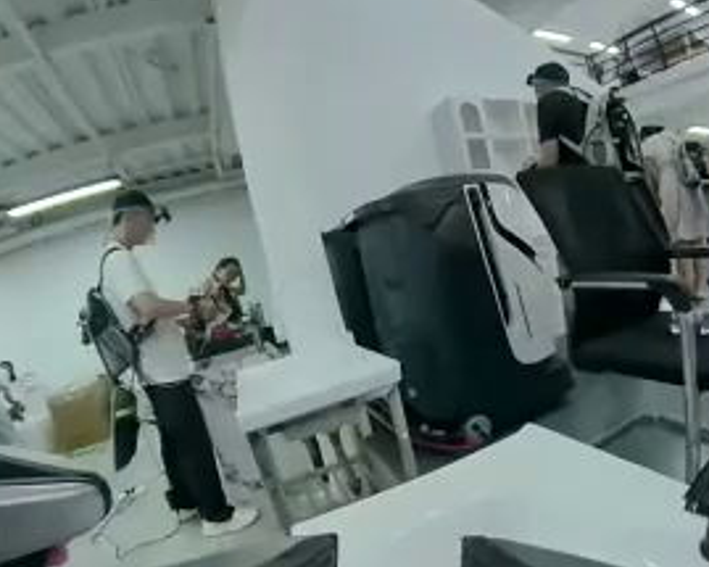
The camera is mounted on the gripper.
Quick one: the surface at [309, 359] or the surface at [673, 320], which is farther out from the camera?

The surface at [309, 359].

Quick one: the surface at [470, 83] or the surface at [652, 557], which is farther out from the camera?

The surface at [470, 83].

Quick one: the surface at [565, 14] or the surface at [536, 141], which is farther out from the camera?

The surface at [565, 14].

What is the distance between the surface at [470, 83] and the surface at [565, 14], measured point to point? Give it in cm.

498 cm.

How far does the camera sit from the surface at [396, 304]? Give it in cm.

154 cm.

